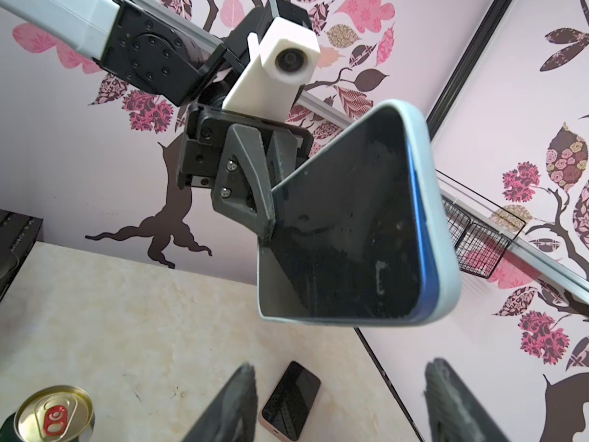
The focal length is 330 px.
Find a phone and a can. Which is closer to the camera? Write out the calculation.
Phone: at (284, 414), depth ≈ 53.4 cm
Can: at (43, 436), depth ≈ 26.5 cm
Depths: 26.5 < 53.4
Closer to the camera: can
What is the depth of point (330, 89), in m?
0.789
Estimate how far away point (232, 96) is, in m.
0.244
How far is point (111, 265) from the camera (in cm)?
62.6
